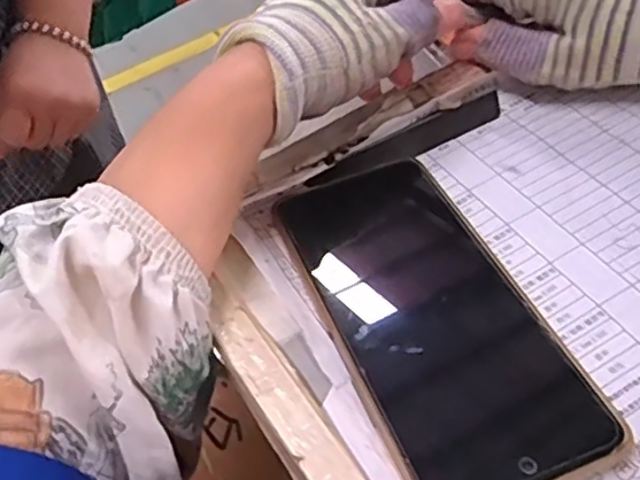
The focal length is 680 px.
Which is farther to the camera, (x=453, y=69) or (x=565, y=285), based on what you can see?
(x=453, y=69)

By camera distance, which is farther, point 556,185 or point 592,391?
point 556,185

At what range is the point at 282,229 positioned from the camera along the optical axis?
29.7cm

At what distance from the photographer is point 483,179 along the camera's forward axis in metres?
0.329

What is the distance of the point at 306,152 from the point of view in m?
0.331

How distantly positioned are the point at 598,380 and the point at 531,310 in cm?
3.7

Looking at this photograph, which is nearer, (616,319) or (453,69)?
(616,319)

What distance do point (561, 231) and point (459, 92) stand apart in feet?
0.328

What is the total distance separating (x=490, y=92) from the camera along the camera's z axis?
37.0 cm

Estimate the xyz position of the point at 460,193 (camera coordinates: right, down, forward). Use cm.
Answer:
(6.7, -2.2, 32.6)

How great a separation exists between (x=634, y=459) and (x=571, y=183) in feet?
0.440

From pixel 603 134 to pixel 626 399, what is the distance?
5.73 inches

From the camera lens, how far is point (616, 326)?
0.270 meters

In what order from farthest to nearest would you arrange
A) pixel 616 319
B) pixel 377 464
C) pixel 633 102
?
pixel 633 102 → pixel 616 319 → pixel 377 464

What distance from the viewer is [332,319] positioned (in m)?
0.274

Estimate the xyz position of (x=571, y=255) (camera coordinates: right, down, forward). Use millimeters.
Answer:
(108, 7, 295)

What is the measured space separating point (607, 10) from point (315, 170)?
0.505 ft

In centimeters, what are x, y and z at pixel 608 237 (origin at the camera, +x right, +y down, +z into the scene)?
(12.5, -0.1, 30.0)

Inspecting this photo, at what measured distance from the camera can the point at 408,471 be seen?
231 millimetres

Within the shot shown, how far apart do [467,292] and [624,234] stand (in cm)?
7.6

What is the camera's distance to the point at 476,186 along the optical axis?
1.072ft

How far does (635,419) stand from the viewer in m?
0.243

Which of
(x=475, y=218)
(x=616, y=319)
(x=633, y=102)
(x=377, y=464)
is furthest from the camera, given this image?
(x=633, y=102)
